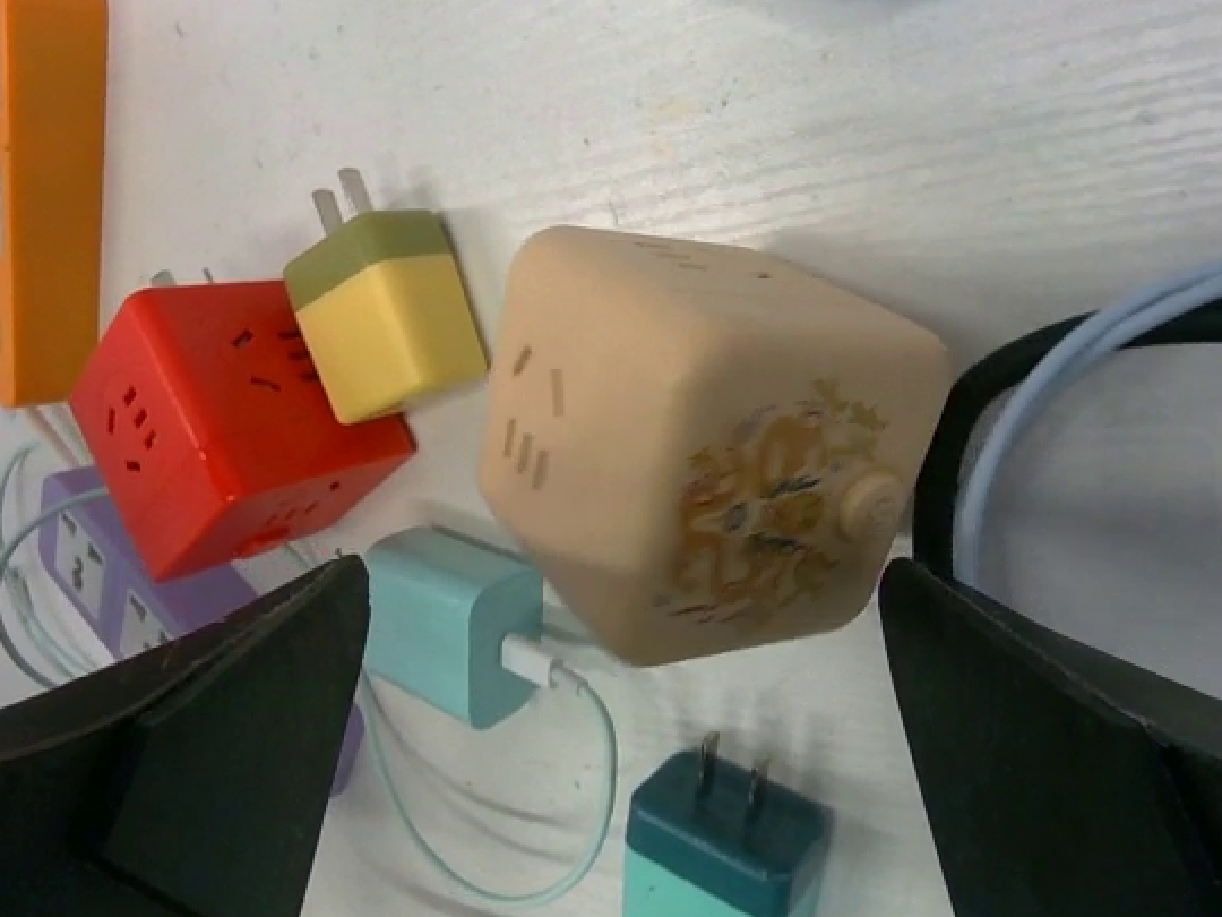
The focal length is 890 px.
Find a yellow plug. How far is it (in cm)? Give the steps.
Location: (379, 300)
Edge pixels: (298, 316), (453, 259)
Size in the image = sqrt((453 - 298)^2 + (316 - 259)^2) = 165 px
Physical size ≈ 4.3 cm
Distance from the camera = focal length * physical size / size in the image = 890 * 4.3 / 165 = 23.2 cm
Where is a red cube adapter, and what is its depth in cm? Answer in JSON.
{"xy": [222, 453], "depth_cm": 21.2}
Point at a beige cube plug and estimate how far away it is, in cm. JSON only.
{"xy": [711, 420], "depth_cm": 11.5}
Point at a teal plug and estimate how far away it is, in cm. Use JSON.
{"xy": [727, 845], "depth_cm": 19.1}
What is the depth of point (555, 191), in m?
0.21
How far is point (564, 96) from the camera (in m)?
0.20
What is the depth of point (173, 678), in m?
0.09
